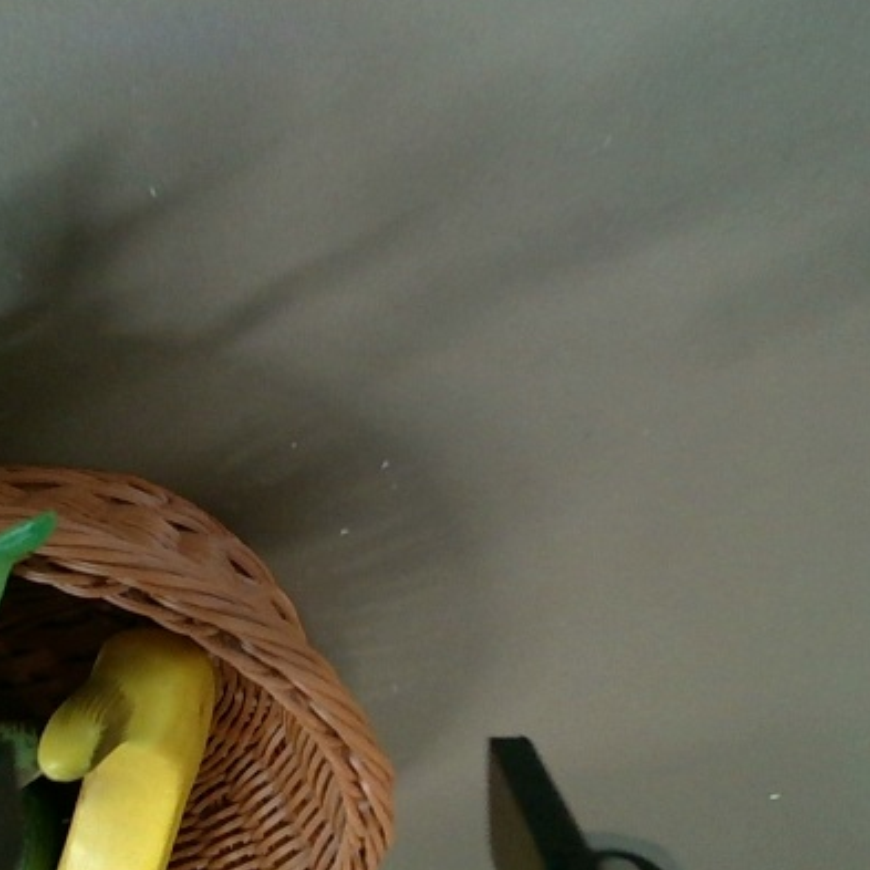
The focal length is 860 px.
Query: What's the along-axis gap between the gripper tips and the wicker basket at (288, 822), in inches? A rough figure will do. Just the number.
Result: 5
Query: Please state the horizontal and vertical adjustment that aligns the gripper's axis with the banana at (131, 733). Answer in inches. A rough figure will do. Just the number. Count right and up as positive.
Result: [-1, -1]
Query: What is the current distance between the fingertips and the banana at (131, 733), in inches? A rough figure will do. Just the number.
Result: 3
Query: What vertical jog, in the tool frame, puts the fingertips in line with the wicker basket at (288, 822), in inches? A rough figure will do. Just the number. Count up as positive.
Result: -3
